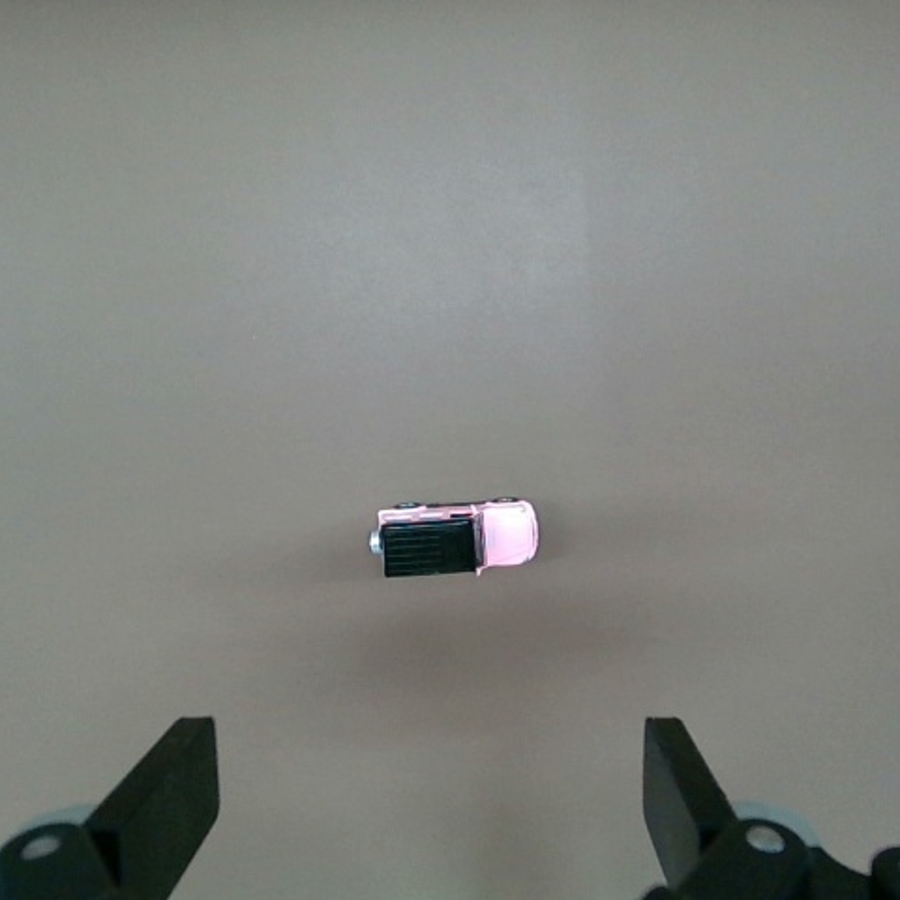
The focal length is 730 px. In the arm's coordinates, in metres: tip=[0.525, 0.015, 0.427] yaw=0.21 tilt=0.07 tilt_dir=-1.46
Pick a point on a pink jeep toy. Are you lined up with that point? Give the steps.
Pink jeep toy: pixel (458, 540)
Going straight down, the gripper lands at: (469, 451)
Gap right in the image ≈ -0.009 m
Gap up in the image ≈ -0.062 m
Image right, in the arm's axes = (cos(yaw), sin(yaw)) = (cos(0.21), sin(0.21)) = (0.978, 0.208)
Image up, in the arm's axes = (-sin(yaw), cos(yaw)) = (-0.208, 0.978)
Move = gap right · image right + gap up · image up = -0.009 · (0.978, 0.208) + (-0.062) · (-0.208, 0.978) = (0.004, -0.063) m
Target = tip + move = (0.525, 0.015) + (0.004, -0.063) = (0.529, -0.048) m
Length of the move = √(0.004² + (-0.063)²) = 0.063 m
Lined up (within 0.02 m)? 0.063 ≥ 0.02, so no
